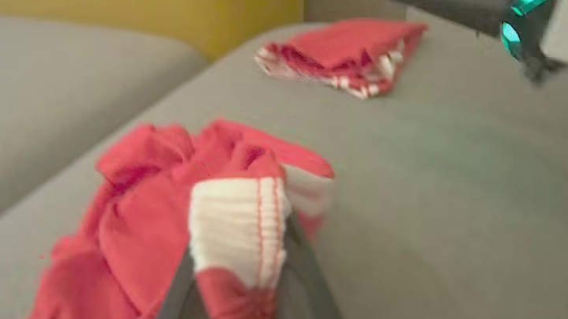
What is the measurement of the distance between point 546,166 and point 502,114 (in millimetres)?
88

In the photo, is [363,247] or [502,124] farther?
[502,124]

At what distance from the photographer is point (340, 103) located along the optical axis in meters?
0.455

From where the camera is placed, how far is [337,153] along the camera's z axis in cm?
37.7

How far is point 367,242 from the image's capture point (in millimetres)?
287

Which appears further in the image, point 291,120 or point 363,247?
point 291,120

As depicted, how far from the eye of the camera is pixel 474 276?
0.871 ft

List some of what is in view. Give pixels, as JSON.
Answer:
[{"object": "garment", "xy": [127, 234]}]

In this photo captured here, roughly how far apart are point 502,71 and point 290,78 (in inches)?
10.75

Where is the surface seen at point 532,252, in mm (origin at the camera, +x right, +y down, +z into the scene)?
(173, 65, 285)

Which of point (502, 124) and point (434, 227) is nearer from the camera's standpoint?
point (434, 227)

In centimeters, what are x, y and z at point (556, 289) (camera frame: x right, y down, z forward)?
(17.5, 8.4, 26.2)

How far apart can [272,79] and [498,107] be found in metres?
0.264

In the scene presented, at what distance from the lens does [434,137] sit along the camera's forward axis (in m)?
0.396

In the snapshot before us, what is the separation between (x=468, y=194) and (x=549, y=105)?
0.207 metres

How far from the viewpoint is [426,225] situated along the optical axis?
0.301 m

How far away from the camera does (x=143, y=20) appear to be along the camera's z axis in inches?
32.85

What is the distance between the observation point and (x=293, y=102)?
0.461m
